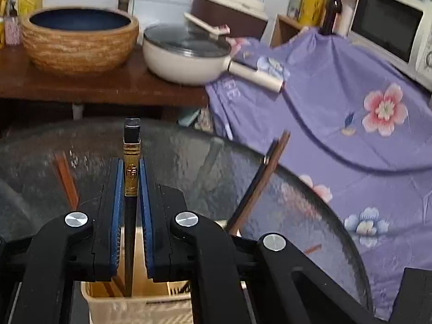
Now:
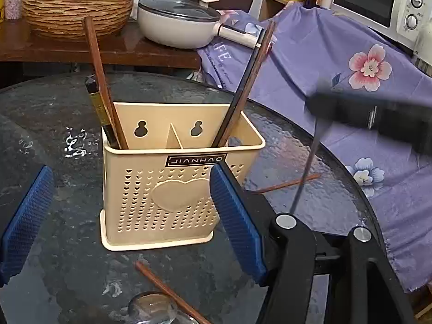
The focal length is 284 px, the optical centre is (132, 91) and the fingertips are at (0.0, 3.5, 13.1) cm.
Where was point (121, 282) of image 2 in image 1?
out of view
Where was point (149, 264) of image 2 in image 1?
out of view
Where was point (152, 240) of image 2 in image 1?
out of view
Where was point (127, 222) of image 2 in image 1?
[115, 312]
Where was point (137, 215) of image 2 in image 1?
[125, 307]
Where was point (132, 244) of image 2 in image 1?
out of view
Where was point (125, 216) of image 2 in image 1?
[113, 309]
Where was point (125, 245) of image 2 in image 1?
out of view
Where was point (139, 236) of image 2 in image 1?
[127, 323]
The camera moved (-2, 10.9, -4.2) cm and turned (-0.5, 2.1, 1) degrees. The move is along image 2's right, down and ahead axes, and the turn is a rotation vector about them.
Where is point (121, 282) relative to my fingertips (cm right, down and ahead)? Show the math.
Same point in image 1: out of view, so can't triangulate
Estimated depth ≈ 25.1 cm
Right of the camera ≈ -1.1 cm
Down from the camera ≈ 20.2 cm
From the fingertips = (right, down, depth) − fingertips = (-1.1, 20.2, 25.1) − (0.0, 3.5, 13.1) = (-1.1, 16.7, 12.0) cm
Is that point where the fingertips would close? no
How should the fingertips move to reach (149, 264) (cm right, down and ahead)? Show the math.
Same point in image 1: out of view, so can't triangulate
Estimated depth ≈ 27.4 cm
Right of the camera ≈ 2.0 cm
Down from the camera ≈ 19.3 cm
From the fingertips = (right, down, depth) − fingertips = (2.0, 19.3, 27.4) − (0.0, 3.5, 13.1) = (2.0, 15.8, 14.3) cm
Is that point where the fingertips would close? no
